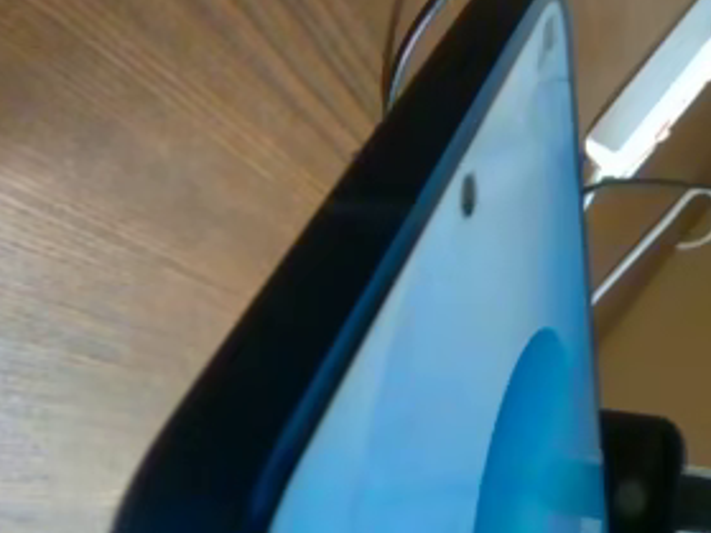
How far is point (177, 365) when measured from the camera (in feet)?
1.15

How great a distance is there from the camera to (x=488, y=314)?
0.08 m

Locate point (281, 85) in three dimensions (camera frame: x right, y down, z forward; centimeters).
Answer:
(-2.3, -6.0, 28.6)

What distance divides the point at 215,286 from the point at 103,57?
0.12 m

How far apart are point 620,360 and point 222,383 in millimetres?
898

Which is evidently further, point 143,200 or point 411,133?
point 143,200

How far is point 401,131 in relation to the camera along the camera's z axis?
0.236 feet

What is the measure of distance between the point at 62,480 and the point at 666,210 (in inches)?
23.72

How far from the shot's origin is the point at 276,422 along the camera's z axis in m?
0.05

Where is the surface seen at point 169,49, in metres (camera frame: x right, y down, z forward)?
(-0.050, -0.061, 0.247)

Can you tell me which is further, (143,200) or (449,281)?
(143,200)

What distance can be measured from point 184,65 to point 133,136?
2.6 cm

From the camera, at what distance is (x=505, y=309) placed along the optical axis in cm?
8.5

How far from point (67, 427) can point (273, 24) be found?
0.16 meters

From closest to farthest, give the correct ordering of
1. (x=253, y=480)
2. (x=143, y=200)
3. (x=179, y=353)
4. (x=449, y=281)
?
(x=253, y=480) < (x=449, y=281) < (x=143, y=200) < (x=179, y=353)

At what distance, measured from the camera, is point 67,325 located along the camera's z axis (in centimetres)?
29.2

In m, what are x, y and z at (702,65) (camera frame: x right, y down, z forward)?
(0.223, -0.131, 0.504)

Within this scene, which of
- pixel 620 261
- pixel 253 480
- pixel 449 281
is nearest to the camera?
pixel 253 480

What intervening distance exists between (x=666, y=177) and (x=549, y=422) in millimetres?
648

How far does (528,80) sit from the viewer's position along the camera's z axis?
0.08 metres

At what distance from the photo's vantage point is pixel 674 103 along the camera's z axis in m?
0.51

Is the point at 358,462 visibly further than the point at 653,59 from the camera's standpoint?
No

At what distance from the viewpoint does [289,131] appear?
0.30 m
